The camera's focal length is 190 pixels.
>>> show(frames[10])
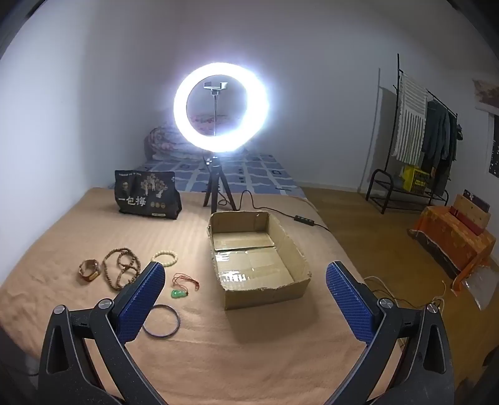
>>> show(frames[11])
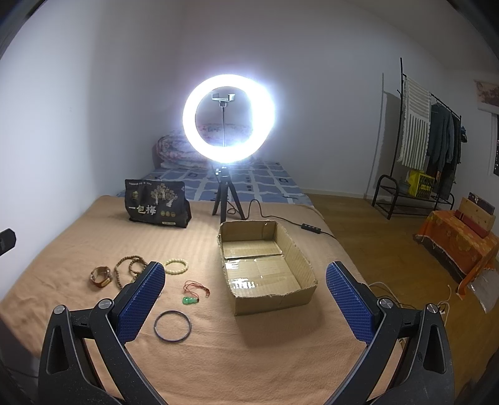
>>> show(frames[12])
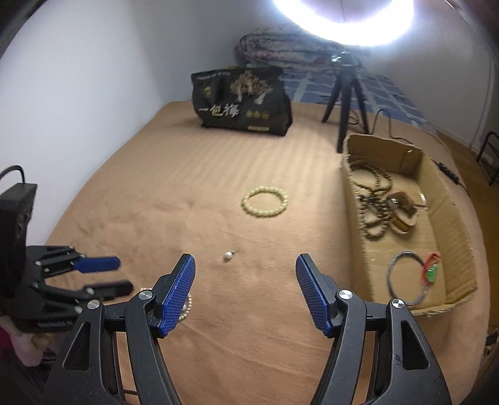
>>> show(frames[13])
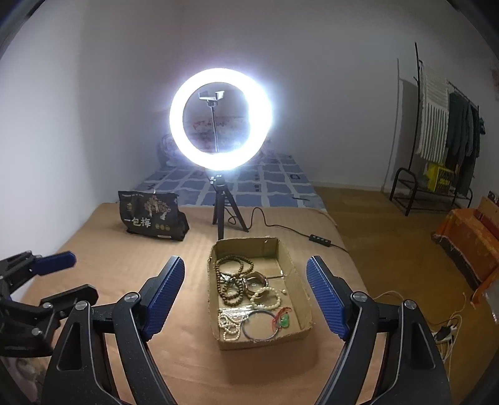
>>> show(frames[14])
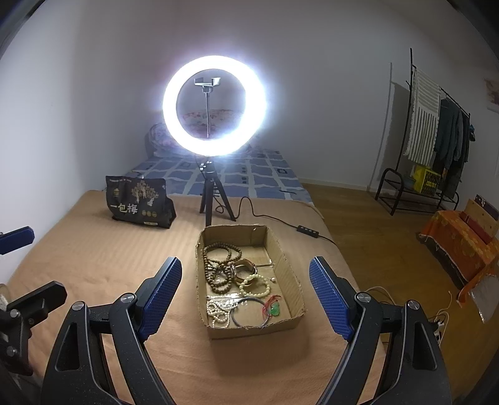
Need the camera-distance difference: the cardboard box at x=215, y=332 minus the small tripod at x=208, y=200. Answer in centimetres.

-27.8

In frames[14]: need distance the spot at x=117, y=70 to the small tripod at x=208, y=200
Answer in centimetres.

91.3

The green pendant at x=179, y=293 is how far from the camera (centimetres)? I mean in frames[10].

33.0

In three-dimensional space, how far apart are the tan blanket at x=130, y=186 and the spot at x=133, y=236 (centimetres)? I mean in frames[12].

13.5

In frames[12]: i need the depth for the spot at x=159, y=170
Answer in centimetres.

36.9

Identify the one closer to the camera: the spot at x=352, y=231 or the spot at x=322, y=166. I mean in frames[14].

spot at x=352, y=231

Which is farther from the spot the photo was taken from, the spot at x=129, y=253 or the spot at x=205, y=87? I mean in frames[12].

spot at x=205, y=87

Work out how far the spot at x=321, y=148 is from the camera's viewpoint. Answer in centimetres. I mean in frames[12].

34.2

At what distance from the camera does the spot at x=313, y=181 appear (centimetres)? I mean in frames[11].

191.8

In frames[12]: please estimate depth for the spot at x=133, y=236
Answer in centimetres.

27.0

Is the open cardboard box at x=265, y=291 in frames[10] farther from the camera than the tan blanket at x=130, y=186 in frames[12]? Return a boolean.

False

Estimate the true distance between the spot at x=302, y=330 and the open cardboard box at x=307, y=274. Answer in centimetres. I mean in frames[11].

12.1

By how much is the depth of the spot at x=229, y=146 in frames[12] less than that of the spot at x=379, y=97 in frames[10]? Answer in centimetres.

112.7

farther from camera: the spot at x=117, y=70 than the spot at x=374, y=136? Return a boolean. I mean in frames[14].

False

